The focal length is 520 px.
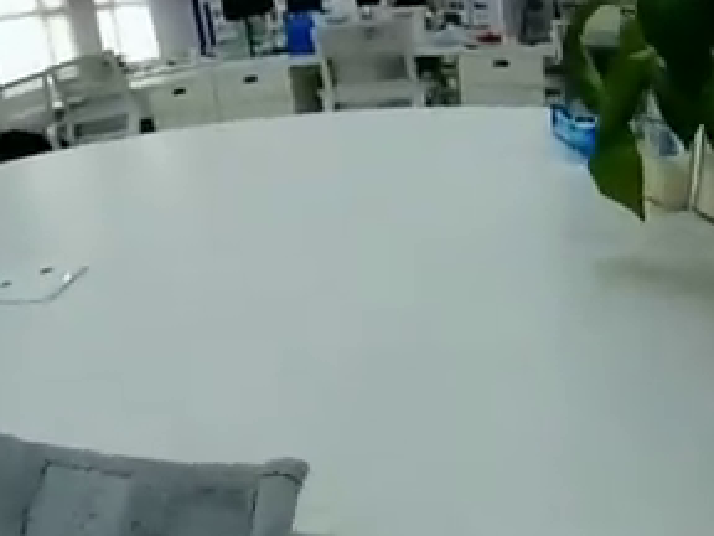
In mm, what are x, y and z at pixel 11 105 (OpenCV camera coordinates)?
(-1890, -995, 2404)

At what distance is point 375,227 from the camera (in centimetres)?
37.0

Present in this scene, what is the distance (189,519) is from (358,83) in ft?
8.366

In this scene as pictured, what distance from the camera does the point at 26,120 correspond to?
243.8 centimetres

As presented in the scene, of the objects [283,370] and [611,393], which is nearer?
[611,393]

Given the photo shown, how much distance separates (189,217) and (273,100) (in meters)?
2.235

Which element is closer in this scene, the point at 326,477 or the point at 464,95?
the point at 326,477

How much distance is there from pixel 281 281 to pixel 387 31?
2.400 m

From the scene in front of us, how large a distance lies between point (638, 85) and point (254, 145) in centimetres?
51.2

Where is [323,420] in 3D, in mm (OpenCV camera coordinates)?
(-12, 59, 197)

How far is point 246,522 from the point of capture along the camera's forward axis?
12.3cm

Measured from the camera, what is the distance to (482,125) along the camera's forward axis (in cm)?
66.9

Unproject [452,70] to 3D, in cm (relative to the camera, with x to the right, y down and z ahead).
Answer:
(48.5, -93.5, 236.0)

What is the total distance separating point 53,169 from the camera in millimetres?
751

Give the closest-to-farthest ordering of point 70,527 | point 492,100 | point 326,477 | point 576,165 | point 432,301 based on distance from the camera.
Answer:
point 70,527 → point 326,477 → point 432,301 → point 576,165 → point 492,100

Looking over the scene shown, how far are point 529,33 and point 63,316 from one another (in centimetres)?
318.9

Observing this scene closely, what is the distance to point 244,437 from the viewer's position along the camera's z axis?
0.624 ft

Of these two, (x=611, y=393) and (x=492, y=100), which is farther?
(x=492, y=100)

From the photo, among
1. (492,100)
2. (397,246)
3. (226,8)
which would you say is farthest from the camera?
(226,8)

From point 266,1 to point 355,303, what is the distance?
5.745 meters

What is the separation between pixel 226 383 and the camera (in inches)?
8.71

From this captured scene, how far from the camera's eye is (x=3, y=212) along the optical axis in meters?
0.560

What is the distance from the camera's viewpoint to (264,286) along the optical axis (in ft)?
0.987
